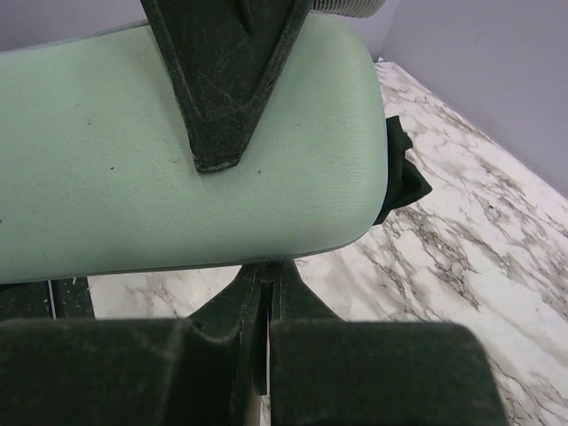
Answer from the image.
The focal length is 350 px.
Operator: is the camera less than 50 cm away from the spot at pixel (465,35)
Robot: No.
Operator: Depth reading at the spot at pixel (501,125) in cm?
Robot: I'd estimate 65.6 cm.
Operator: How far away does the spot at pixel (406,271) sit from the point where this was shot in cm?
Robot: The spot at pixel (406,271) sits about 41.6 cm away.
